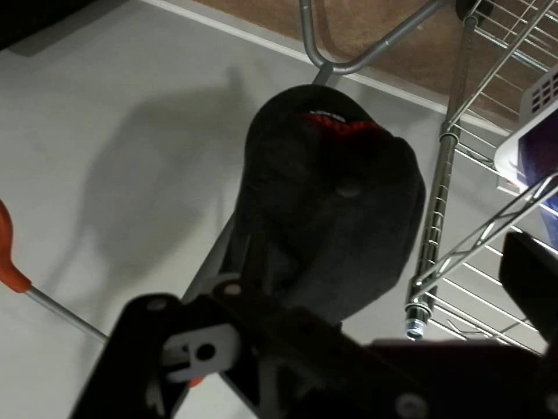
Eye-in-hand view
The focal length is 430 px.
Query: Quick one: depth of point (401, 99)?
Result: Approximately 47.8 inches.
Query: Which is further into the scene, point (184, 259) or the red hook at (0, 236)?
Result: Point (184, 259).
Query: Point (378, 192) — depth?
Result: Approximately 10.2 inches.
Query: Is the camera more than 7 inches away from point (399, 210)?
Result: Yes.
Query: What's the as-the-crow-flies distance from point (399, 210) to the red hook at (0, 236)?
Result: Approximately 12.6 inches.
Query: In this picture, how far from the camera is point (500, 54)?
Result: Approximately 38.7 inches.
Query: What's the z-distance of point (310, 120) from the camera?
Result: Approximately 12.7 inches.
